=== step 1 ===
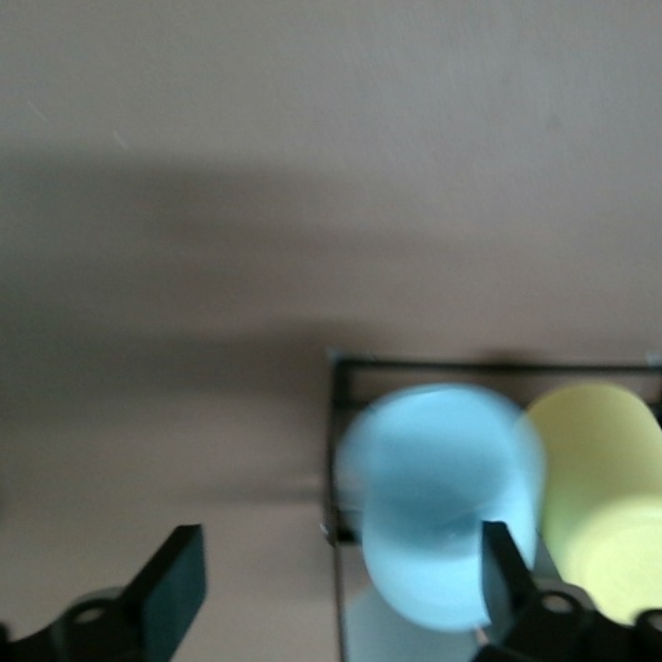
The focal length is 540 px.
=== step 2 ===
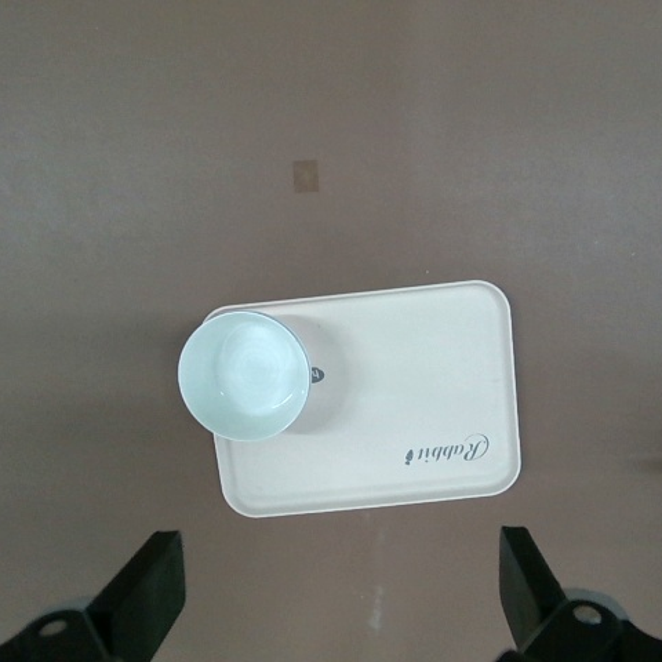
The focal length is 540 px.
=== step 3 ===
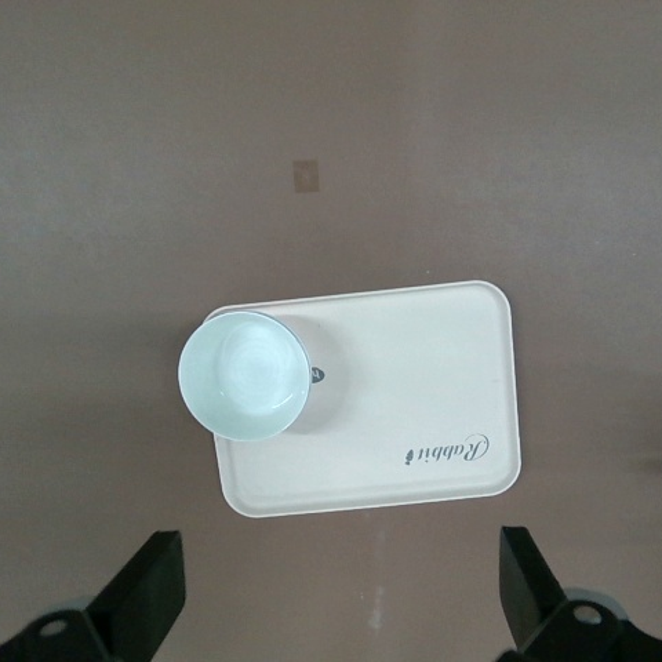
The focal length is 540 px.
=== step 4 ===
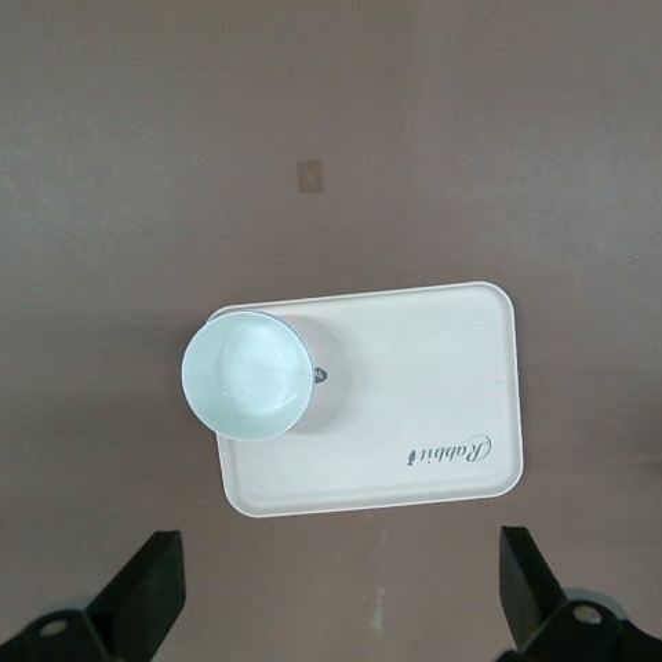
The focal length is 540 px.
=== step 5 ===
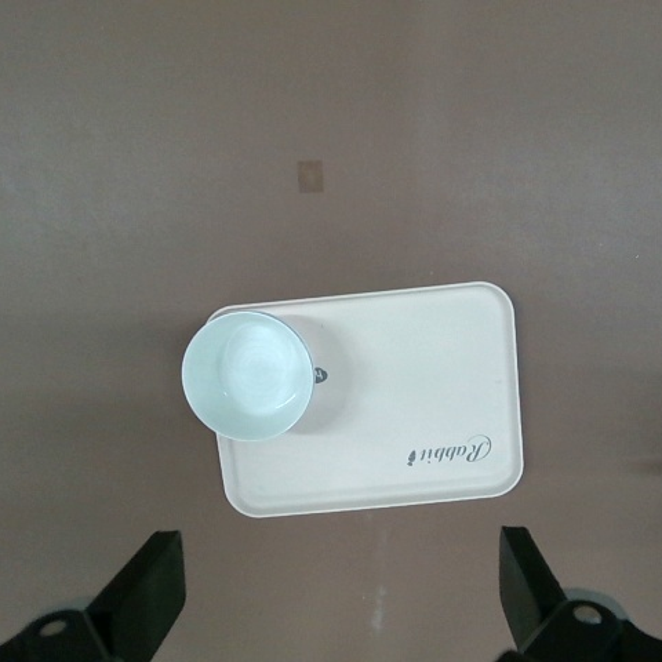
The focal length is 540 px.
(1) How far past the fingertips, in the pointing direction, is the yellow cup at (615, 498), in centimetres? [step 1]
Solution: 3.7
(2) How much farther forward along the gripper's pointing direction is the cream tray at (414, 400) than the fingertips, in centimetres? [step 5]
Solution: 37.4
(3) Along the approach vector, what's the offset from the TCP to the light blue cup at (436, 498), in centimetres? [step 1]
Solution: 3.2
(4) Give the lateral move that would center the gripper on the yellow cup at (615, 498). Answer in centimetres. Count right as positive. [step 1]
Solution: 10.0
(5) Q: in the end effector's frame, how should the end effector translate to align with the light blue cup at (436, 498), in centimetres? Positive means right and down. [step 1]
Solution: [3.2, 0.0]
